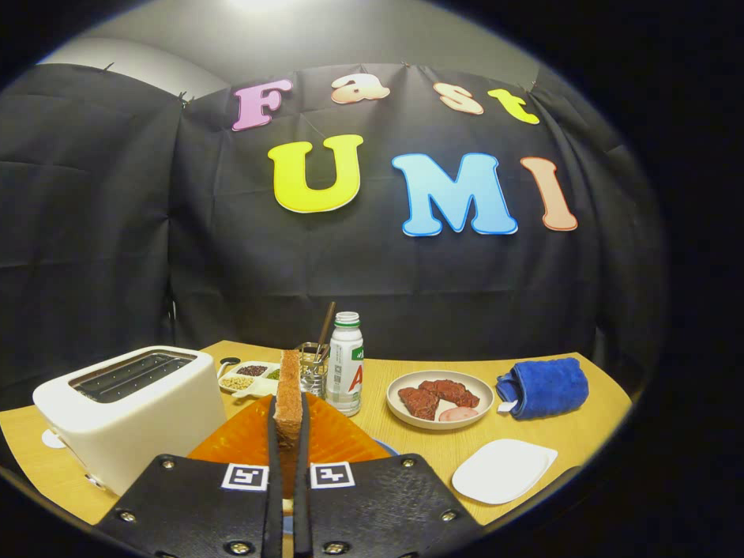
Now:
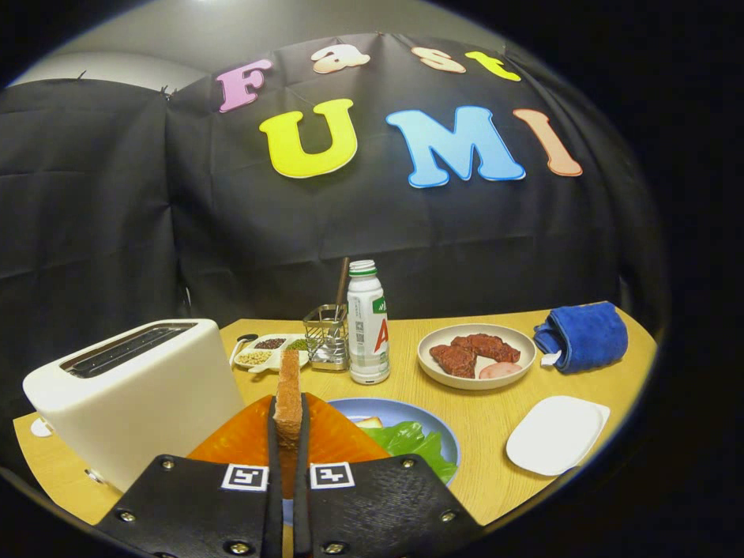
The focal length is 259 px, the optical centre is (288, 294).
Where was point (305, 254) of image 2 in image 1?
[293, 287]
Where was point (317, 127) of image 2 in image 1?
[324, 162]
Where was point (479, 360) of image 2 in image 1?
[442, 403]
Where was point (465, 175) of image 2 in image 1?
[458, 226]
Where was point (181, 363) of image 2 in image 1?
[186, 398]
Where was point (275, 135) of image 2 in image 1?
[282, 164]
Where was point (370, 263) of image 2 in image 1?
[355, 316]
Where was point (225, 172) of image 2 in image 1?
[228, 195]
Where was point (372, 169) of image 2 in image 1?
[370, 212]
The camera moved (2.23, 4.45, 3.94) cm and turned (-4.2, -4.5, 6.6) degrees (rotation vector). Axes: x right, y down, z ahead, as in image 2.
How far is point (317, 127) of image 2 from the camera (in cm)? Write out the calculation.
Same point in image 1: (324, 162)
Lens distortion: too large to triangulate
Depth ≈ 62.7 cm
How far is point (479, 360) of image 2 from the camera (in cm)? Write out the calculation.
Same point in image 1: (442, 403)
Lens distortion: too large to triangulate
Depth ≈ 32.0 cm
